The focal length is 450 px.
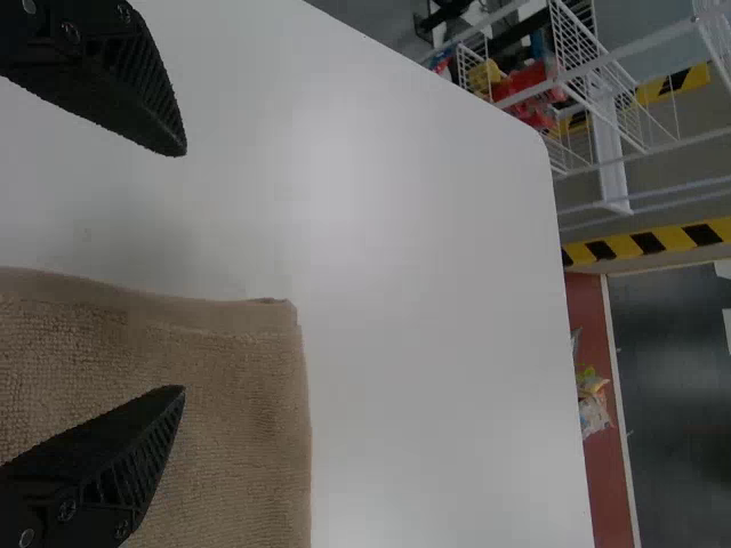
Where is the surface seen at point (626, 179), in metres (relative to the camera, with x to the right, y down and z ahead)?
(1.151, -0.395, 1.957)

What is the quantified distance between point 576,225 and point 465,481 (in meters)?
1.938

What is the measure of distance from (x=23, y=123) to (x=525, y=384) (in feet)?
1.451

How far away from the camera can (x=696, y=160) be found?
176.2 centimetres

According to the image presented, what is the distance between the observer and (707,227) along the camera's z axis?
5.585 ft

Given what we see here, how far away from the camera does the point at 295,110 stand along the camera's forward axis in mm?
301

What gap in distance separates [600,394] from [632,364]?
1.326 meters

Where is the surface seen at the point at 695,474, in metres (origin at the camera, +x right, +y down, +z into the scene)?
(2.650, 1.646, 3.562)

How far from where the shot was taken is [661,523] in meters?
2.916

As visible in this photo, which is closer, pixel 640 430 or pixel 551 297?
pixel 551 297

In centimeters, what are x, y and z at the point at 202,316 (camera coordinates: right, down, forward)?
(-8.4, 2.4, 23.1)

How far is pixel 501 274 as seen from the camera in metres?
0.449

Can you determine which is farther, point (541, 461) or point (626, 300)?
point (626, 300)

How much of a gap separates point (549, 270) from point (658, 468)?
132.80 inches

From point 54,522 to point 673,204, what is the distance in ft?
6.802

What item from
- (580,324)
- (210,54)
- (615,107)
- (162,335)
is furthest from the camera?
(580,324)

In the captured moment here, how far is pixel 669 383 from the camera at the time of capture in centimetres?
346.5

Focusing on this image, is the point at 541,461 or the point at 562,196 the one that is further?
the point at 562,196

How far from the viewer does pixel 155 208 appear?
0.230 meters

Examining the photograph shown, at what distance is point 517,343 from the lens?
1.483 feet

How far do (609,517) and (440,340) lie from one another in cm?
270.6

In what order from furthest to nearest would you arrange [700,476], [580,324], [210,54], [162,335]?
[700,476] > [580,324] > [210,54] > [162,335]

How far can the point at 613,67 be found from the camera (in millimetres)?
1456
